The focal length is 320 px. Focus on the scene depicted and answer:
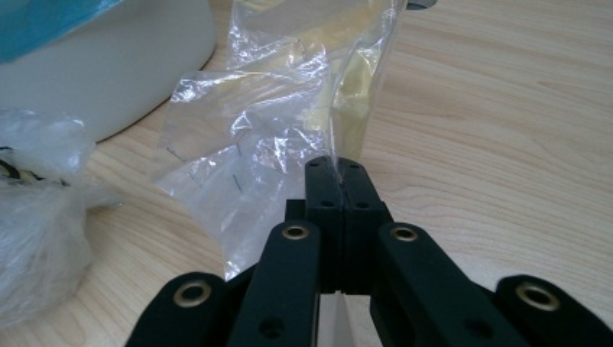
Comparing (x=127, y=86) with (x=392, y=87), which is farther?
(x=392, y=87)

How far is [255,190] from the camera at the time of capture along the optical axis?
6.66 inches

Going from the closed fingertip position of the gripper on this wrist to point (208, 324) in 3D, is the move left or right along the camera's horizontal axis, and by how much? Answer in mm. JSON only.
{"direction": "left", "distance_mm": 24}

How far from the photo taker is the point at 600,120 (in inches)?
8.22

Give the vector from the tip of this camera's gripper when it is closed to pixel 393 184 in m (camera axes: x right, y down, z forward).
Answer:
(0.044, 0.000, 0.078)

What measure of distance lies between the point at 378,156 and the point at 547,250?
0.102 m

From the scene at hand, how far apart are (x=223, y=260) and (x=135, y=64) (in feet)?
0.482

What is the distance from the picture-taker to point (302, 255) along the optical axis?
0.065 m

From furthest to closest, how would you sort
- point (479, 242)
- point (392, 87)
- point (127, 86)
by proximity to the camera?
point (392, 87) > point (127, 86) > point (479, 242)

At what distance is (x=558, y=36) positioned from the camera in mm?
266

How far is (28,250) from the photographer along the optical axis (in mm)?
136

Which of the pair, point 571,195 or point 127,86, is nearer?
point 571,195

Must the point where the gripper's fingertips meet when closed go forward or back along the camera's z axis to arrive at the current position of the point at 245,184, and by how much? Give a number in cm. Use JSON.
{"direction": "forward", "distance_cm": 6.1}

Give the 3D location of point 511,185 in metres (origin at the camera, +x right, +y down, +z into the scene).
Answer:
(0.121, 0.007, 0.184)

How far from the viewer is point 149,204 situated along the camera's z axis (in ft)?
0.633

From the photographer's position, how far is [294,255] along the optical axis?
0.065m

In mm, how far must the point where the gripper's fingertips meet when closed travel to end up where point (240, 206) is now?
75

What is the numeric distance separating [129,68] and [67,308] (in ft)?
0.487

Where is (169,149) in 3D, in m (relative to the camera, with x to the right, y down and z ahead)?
(-0.089, -0.016, 0.206)

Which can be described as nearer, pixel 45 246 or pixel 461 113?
pixel 45 246

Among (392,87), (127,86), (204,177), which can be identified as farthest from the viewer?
(392,87)

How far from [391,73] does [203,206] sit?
0.176 m

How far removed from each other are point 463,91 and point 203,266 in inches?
8.48

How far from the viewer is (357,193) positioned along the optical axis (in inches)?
3.50

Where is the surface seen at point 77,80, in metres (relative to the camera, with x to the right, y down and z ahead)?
(-0.139, -0.057, 0.190)

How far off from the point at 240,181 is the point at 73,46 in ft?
0.404

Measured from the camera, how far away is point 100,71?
0.196 m
